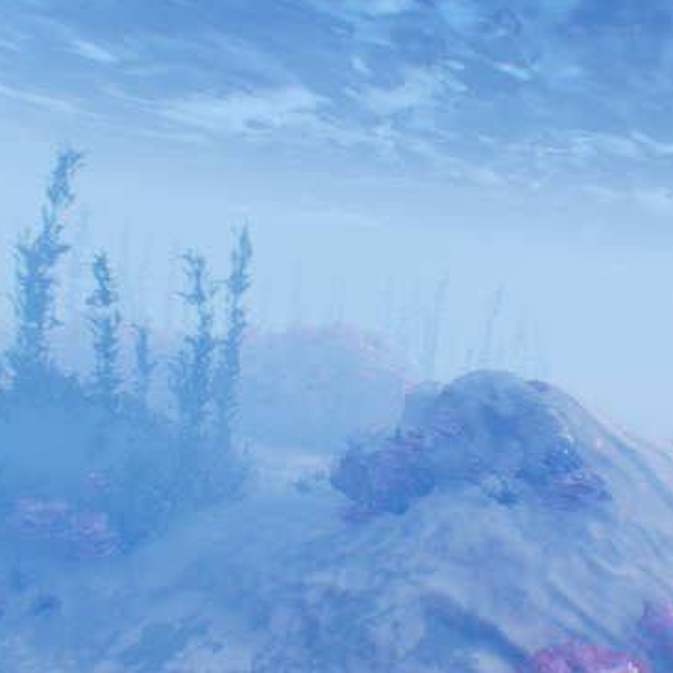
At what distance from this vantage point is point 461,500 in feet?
40.9

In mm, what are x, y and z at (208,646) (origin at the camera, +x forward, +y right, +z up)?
(10787, -2297, -5701)

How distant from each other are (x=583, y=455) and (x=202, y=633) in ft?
30.0

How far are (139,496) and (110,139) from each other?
2634 cm

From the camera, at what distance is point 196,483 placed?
1705 centimetres

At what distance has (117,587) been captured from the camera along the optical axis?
1274cm

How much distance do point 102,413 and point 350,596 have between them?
977 centimetres

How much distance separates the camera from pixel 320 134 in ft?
87.3

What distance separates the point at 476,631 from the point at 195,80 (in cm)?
2005

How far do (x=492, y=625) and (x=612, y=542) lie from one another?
360 cm

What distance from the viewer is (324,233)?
7761cm

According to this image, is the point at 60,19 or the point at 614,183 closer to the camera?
the point at 60,19

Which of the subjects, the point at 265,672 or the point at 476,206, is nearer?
the point at 265,672

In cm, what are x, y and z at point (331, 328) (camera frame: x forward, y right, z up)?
(2768, -5, 29)

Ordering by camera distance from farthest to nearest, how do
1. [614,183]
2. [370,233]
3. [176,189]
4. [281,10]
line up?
1. [370,233]
2. [176,189]
3. [614,183]
4. [281,10]

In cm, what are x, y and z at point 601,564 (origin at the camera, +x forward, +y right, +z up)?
(1098, 532, -458)

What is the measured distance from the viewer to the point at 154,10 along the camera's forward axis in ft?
54.8

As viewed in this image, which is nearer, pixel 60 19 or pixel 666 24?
pixel 666 24

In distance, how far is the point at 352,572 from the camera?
11356mm

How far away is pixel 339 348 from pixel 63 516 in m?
14.9

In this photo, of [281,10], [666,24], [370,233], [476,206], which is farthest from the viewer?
[370,233]

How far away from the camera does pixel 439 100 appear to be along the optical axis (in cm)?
1958

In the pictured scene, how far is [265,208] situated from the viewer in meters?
58.6
